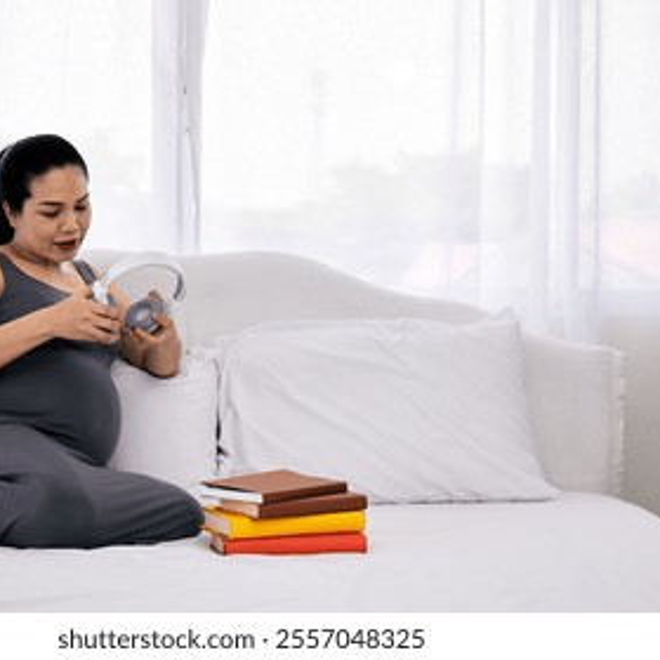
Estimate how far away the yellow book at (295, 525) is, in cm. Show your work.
Endpoints: (204, 523), (366, 526)
Actual size ≈ 25.1 cm
Apparent size = sqrt((366 - 204)^2 + (526 - 523)^2) = 162 px
Focal length ≈ 1230 px
Distance = focal length * actual size / apparent size = 1230 * 25.1 / 162 = 190.6 cm
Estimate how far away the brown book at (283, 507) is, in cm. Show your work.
Endpoints: (217, 509), (367, 498)
Actual size ≈ 23.4 cm
Apparent size = sqrt((367 - 217)^2 + (509 - 498)^2) = 150 px
Distance = focal length * actual size / apparent size = 1230 * 23.4 / 150 = 191.9 cm
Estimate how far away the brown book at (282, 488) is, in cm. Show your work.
Endpoints: (203, 496), (334, 479)
Actual size ≈ 20.8 cm
Apparent size = sqrt((334 - 203)^2 + (496 - 479)^2) = 132 px
Distance = focal length * actual size / apparent size = 1230 * 20.8 / 132 = 193.8 cm
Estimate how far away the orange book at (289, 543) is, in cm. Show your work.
Endpoints: (210, 545), (367, 543)
Actual size ≈ 24.3 cm
Apparent size = sqrt((367 - 210)^2 + (545 - 543)^2) = 157 px
Distance = focal length * actual size / apparent size = 1230 * 24.3 / 157 = 190.4 cm
